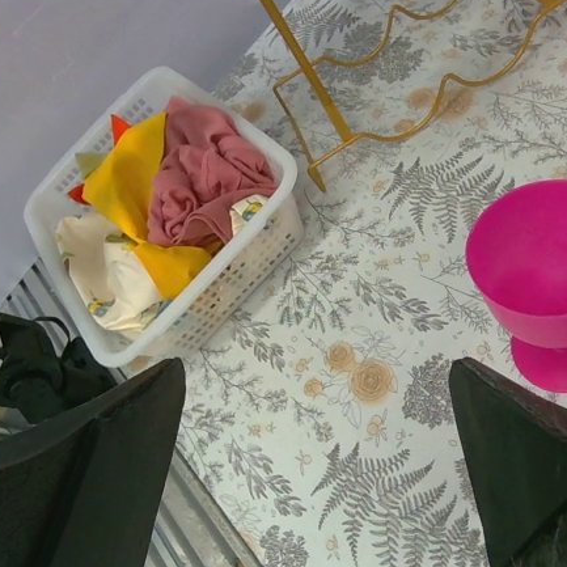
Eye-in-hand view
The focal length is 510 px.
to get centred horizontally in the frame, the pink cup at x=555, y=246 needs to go left.
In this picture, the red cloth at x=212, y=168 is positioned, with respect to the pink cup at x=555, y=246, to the left.
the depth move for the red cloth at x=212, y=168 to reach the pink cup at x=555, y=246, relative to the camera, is closer
